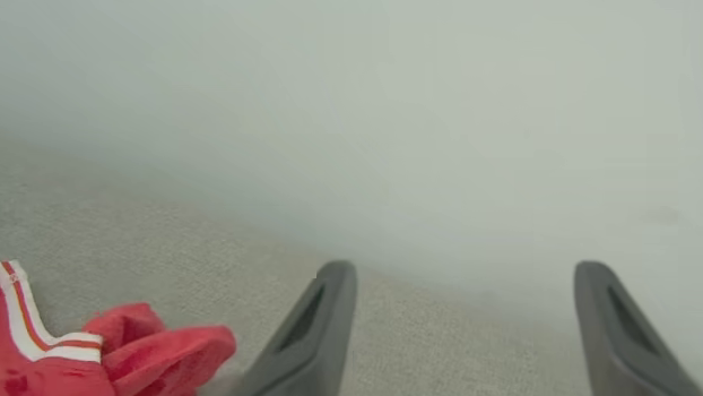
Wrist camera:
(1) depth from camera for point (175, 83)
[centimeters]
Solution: Approximately 65.0 centimeters.
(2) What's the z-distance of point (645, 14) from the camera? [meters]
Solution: I'd say 0.425 meters.
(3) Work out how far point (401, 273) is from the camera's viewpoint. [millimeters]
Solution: Around 626 millimeters.
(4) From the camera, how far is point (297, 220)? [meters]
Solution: It's about 0.657 meters away.
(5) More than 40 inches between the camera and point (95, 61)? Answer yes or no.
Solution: no
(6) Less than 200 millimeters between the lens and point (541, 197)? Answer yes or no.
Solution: no
